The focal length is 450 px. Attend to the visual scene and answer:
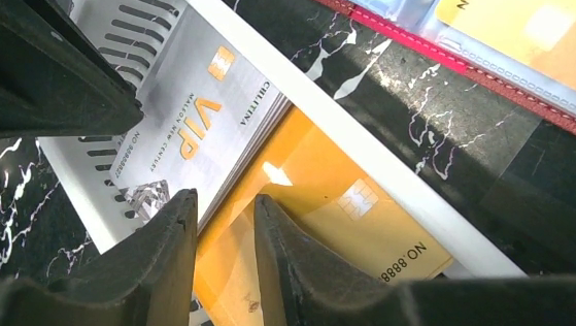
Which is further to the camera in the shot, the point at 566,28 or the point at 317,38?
the point at 317,38

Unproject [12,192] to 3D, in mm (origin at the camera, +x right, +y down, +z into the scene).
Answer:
(-192, 21, 289)

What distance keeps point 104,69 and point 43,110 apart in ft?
0.096

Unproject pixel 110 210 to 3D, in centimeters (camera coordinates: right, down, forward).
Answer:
(-7.5, 2.0, 18.1)

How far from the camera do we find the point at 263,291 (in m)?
0.120

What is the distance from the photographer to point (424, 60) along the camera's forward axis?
0.495 feet

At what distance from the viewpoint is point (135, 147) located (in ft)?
0.612

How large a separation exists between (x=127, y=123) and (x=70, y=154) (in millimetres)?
52

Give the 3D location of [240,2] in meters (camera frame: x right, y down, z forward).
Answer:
(-0.020, -0.068, 0.186)

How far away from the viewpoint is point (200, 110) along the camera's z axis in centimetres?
16.8

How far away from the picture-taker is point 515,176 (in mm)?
139

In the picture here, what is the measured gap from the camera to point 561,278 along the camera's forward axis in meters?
0.037

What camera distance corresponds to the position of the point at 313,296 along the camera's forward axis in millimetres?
66

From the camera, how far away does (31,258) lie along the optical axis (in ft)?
0.912

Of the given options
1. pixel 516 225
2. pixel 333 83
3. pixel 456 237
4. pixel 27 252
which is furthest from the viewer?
pixel 27 252

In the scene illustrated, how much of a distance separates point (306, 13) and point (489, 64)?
70 millimetres

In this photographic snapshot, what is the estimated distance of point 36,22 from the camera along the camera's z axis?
0.122m

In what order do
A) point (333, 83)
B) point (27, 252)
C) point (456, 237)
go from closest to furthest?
point (456, 237) → point (333, 83) → point (27, 252)

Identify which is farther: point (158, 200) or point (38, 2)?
point (158, 200)

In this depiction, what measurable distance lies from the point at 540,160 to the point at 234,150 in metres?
0.095

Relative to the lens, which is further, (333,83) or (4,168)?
(4,168)

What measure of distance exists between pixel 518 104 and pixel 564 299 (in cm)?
11.1

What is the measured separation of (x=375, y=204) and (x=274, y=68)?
0.050 meters
